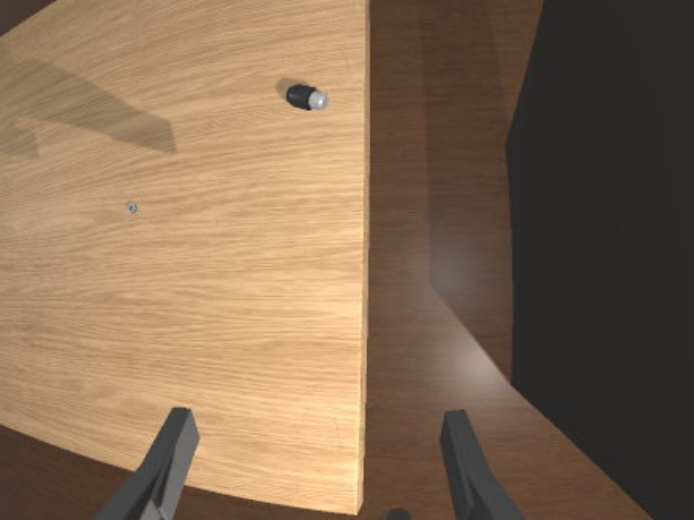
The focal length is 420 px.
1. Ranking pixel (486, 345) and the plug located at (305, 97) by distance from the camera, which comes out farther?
pixel (486, 345)
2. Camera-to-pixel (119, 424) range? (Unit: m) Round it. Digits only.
0.37
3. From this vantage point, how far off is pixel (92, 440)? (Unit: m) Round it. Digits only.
0.38
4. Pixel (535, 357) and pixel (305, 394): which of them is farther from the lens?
pixel (535, 357)
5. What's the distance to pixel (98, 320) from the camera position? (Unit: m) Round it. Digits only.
0.40
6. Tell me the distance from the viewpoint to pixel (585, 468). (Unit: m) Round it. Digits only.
1.02
